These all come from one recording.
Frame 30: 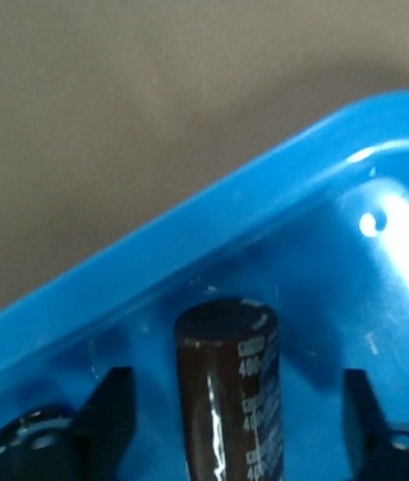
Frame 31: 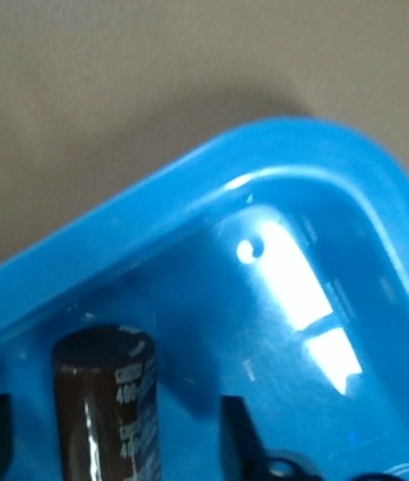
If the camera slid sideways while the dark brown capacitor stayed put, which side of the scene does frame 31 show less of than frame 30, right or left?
Left
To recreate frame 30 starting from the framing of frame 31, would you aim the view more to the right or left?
Left
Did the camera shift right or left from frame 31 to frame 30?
Left
